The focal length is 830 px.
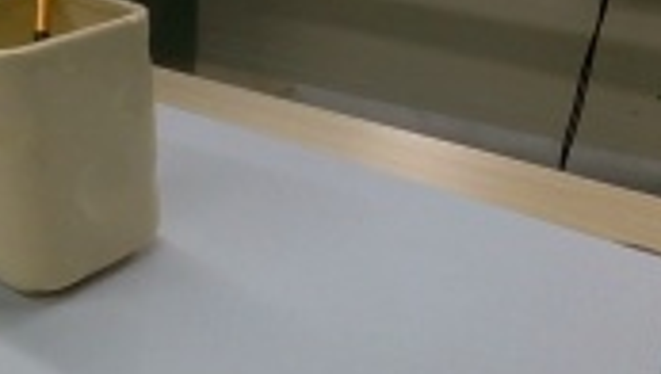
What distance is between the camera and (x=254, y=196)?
0.429 m

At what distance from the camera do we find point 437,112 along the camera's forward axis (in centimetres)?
161.2

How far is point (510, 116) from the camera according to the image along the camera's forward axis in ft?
5.071

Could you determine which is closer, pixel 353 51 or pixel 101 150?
pixel 101 150

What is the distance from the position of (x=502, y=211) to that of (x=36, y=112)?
232mm

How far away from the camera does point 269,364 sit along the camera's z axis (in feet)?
1.014

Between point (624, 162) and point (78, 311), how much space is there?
1.309 meters

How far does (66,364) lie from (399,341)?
0.128 metres

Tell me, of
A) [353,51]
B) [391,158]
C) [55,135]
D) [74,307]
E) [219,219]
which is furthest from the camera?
[353,51]

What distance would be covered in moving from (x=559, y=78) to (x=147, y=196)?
1223 millimetres

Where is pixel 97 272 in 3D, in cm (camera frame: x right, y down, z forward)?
(-10.4, 3.8, 35.9)

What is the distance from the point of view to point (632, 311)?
1.163 feet

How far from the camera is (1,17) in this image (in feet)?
1.176

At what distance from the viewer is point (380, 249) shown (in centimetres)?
38.8

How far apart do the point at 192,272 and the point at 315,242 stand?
0.061 meters

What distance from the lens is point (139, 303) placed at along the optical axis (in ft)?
1.113

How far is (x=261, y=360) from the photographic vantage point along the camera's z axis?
0.312m

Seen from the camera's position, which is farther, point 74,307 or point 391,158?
point 391,158

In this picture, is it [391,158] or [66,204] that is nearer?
[66,204]

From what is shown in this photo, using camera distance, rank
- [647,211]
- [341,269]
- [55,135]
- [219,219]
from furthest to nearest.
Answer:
1. [647,211]
2. [219,219]
3. [341,269]
4. [55,135]

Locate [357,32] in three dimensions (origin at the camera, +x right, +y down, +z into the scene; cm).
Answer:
(4.2, -28.9, 162.4)

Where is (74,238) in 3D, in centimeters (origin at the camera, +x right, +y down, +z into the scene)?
(-10.6, 2.1, 33.3)

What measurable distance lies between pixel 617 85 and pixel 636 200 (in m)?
1.016
